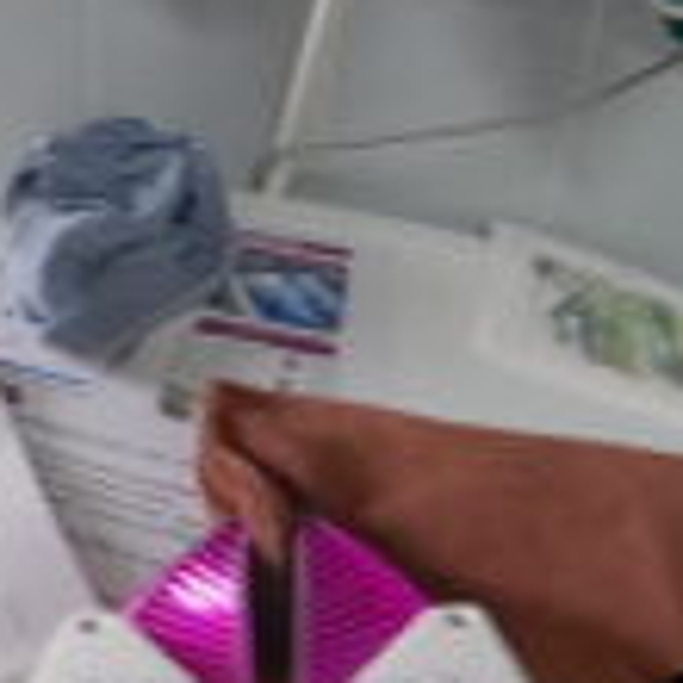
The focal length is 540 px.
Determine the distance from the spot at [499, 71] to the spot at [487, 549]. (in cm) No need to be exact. 34
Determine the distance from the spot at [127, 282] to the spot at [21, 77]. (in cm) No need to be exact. 30
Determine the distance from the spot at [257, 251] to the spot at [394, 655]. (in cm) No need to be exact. 30
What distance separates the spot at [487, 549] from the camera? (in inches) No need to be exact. 8
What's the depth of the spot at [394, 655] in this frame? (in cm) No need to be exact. 9
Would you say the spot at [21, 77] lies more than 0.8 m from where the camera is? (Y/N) N.
